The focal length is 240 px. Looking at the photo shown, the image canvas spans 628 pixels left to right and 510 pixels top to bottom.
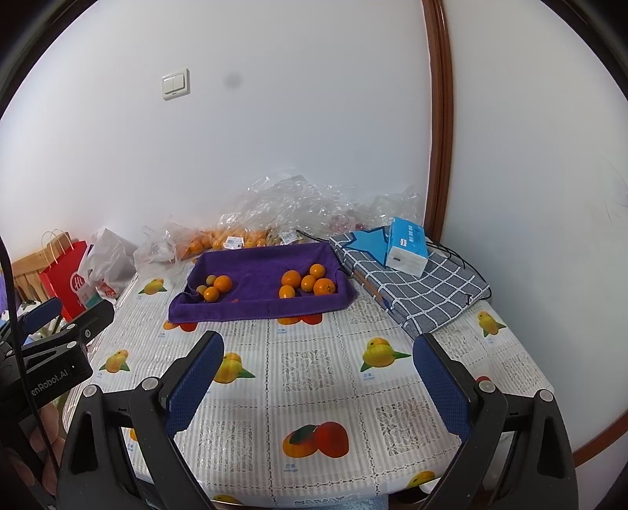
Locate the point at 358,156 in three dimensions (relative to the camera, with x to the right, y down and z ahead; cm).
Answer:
(12.0, -33.2, 66.9)

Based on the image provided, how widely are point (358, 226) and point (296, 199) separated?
195mm

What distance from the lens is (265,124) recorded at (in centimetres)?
58.5

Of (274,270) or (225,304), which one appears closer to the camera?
(225,304)

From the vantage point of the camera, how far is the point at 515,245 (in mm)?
446

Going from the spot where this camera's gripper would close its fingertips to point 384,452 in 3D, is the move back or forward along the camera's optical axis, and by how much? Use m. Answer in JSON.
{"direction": "forward", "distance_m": 0.099}

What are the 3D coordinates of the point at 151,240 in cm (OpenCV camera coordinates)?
(-42.4, -6.7, 50.5)

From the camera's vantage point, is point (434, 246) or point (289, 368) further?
point (434, 246)

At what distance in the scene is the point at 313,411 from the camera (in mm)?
285

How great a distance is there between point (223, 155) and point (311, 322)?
21.04 inches

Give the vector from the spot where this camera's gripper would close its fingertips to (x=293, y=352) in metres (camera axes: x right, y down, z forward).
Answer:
(-0.041, 0.102, 0.246)

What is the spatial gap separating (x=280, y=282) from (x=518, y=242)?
580 millimetres

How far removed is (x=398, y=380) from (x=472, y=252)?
0.508 m

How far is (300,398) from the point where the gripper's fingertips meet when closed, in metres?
0.228

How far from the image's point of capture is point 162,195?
2.089ft

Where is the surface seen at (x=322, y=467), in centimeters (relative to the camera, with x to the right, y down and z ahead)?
(0.5, 24.0, 21.7)

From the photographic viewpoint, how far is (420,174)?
0.713 metres

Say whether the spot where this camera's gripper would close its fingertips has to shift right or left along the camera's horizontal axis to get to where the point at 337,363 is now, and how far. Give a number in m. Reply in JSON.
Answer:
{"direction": "right", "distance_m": 0.028}

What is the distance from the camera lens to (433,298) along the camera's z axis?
444 millimetres

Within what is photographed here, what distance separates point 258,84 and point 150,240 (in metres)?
0.510

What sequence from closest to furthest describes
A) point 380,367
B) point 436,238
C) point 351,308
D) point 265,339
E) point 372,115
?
1. point 380,367
2. point 265,339
3. point 351,308
4. point 372,115
5. point 436,238

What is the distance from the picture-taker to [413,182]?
72.7cm

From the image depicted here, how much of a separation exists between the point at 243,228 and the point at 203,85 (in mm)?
459

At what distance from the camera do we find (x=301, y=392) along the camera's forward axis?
30.9cm

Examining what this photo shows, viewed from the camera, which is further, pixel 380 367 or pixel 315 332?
pixel 315 332

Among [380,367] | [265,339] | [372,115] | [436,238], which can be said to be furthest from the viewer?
[436,238]

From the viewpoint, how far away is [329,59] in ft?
1.626
